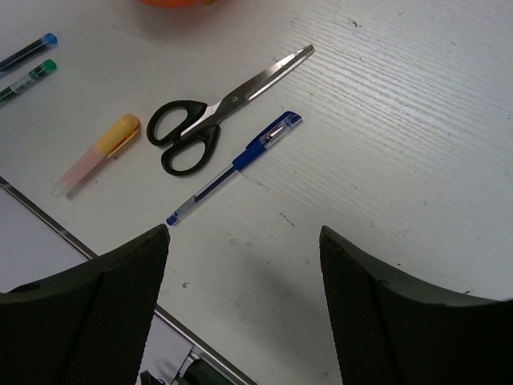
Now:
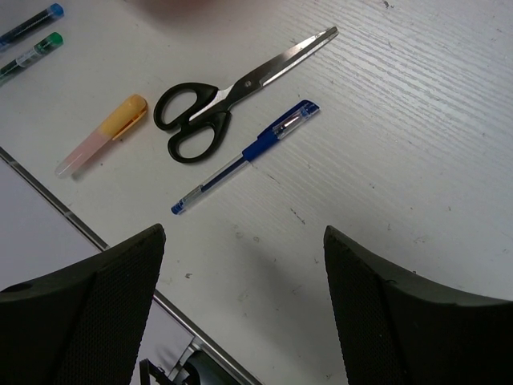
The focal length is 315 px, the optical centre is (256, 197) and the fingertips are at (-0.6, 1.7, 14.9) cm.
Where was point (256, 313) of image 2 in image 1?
[252, 316]
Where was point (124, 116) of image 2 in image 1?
[118, 134]
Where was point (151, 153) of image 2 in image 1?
[144, 168]
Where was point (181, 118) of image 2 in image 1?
[173, 133]
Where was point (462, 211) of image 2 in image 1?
[436, 204]
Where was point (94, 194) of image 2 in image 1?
[90, 211]
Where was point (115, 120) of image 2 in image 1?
[110, 138]
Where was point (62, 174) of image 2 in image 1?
[58, 193]
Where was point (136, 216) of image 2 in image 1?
[131, 230]
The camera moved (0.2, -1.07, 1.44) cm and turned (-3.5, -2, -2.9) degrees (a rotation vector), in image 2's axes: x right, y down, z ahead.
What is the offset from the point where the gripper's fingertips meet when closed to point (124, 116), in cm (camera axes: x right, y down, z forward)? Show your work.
Match in image 1: (118, 134)
Lens distortion: small, but there's too little parallax to triangulate reliably
Depth ≈ 26.5 cm
Right of the camera = (x - centre x) · depth / focal length = (124 - 256) · 26.5 / 315 = -11.1 cm
Down from the camera = (y - centre y) · depth / focal length = (116 - 197) · 26.5 / 315 = -6.8 cm
From the fingertips = (right, down, depth) - fingertips = (-11.1, -6.8, 26.5) - (-0.6, 1.7, 14.9) = (-10.5, -8.5, 11.6) cm
Is that point where the fingertips would close? no
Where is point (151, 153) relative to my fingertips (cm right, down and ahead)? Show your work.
Match in image 1: (144, 168)
Lens distortion: small
Without the rotation = (144, 168) rotated by (3.5, 2, 2.9) degrees = (157, 144)
Parallax in y = 144 - 153 = -9 px, too small to triangulate
Depth ≈ 28.0 cm
Right of the camera = (x - centre x) · depth / focal length = (151 - 256) · 28.0 / 315 = -9.3 cm
Down from the camera = (y - centre y) · depth / focal length = (153 - 197) · 28.0 / 315 = -3.9 cm
From the fingertips = (right, down, depth) - fingertips = (-9.3, -3.9, 28.0) - (-0.6, 1.7, 14.9) = (-8.7, -5.6, 13.1) cm
Is that point where the fingertips would close? no
